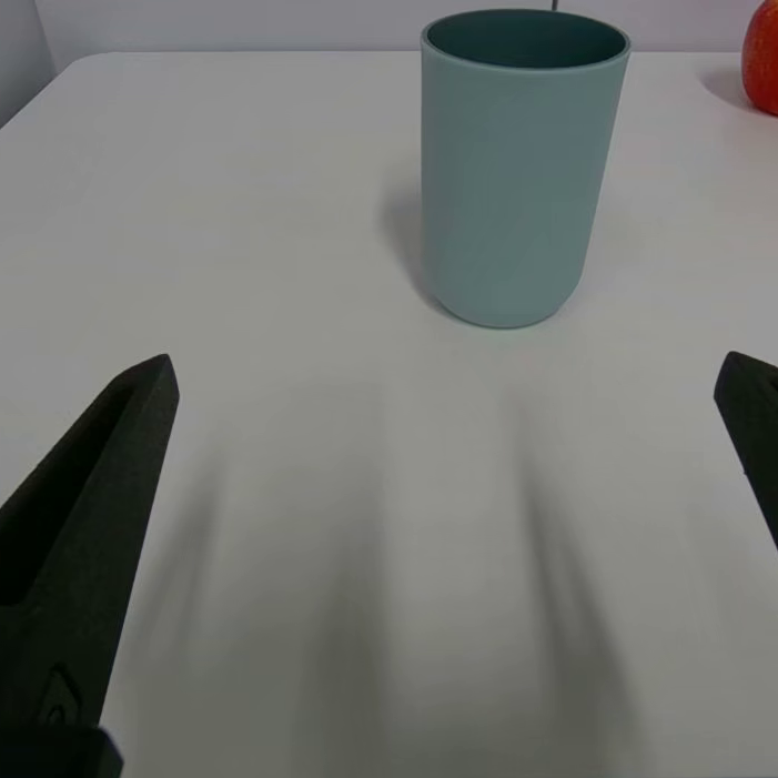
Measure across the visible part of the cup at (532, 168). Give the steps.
Physical size ≈ 6.6 cm
Edges: (421, 168), (605, 168)
Size in the image = 605 - 421 = 184 px
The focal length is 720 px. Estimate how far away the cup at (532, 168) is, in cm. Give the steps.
Depth = focal length * physical size / size in the image = 720 * 6.6 / 184 = 25.8 cm
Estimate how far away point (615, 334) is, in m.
0.290
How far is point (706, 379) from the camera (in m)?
0.269
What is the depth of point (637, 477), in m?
0.232
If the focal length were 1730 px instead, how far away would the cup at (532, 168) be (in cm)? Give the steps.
Depth = focal length * physical size / size in the image = 1730 * 6.6 / 184 = 62.1 cm
